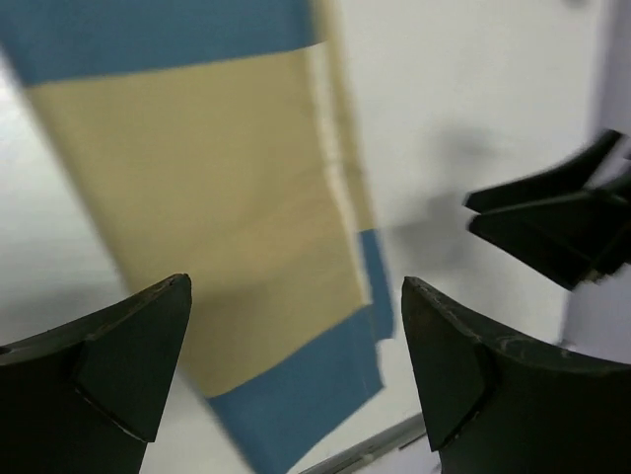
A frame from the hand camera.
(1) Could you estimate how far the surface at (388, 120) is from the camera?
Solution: I'd say 32.5 centimeters.
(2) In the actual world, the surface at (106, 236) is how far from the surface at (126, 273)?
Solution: Best guess: 2.3 centimeters.
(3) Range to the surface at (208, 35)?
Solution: Looks like 22.3 centimeters.
